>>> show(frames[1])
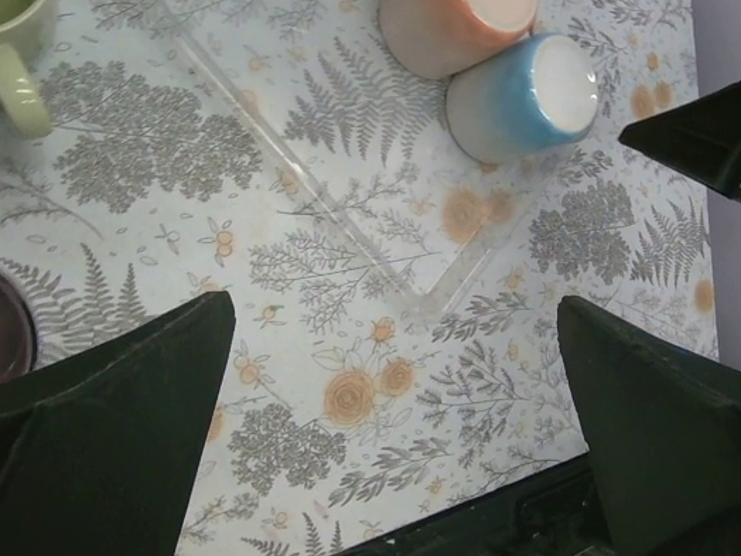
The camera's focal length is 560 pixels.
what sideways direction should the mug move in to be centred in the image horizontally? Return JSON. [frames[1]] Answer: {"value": "left"}
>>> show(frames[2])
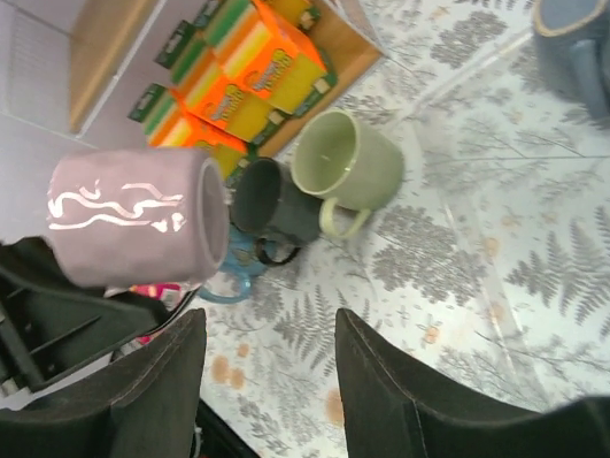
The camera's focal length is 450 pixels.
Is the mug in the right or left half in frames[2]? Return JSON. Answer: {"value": "left"}
